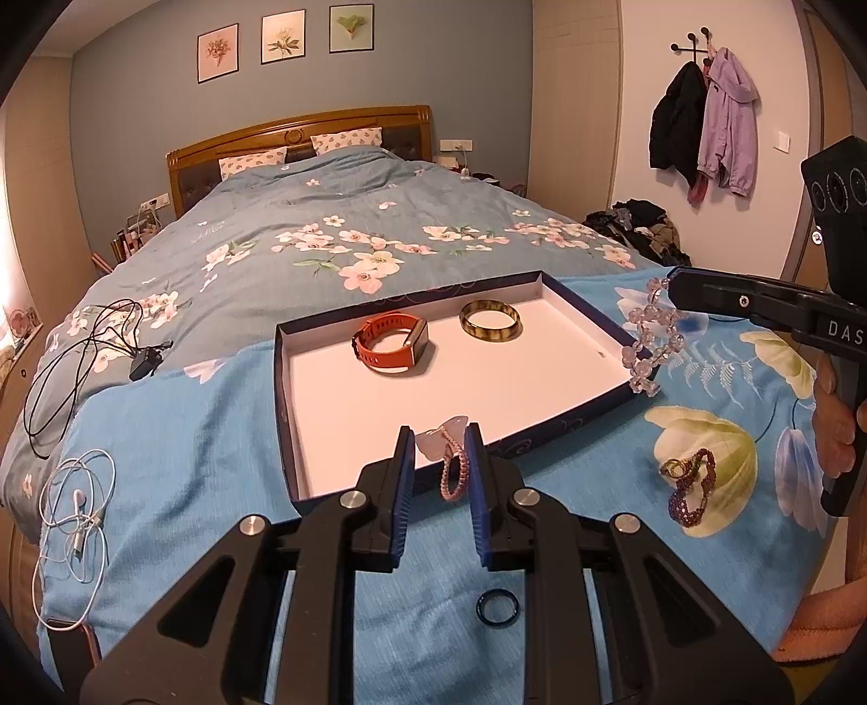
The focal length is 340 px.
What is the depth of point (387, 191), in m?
1.235
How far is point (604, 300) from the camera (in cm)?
38.5
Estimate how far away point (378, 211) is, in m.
1.022
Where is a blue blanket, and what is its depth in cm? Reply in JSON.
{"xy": [200, 461], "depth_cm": 19.3}
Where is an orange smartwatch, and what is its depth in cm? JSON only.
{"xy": [383, 324], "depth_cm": 32.1}
